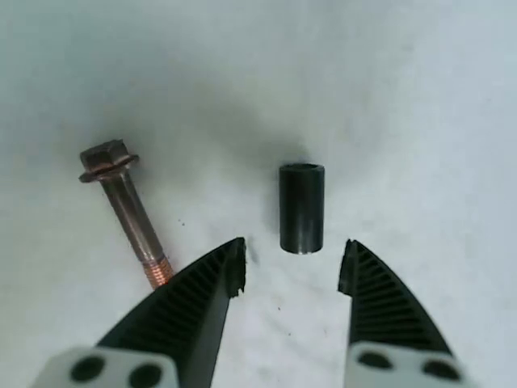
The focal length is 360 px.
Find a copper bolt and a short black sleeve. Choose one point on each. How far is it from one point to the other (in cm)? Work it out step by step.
Copper bolt: at (126, 212), depth ~ 12.7 cm
Short black sleeve: at (300, 207), depth ~ 13.5 cm
Difference across the image ~ 6.2 cm
Depth difference = 13.5 - 12.7 = 0.8 cm
Total distance = sqrt(difference across the image**2 + depth difference**2) = sqrt(6.2**2 + 0.8**2) = 6.3 cm
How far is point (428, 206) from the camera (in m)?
0.166
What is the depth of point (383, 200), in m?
0.160
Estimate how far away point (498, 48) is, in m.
0.160
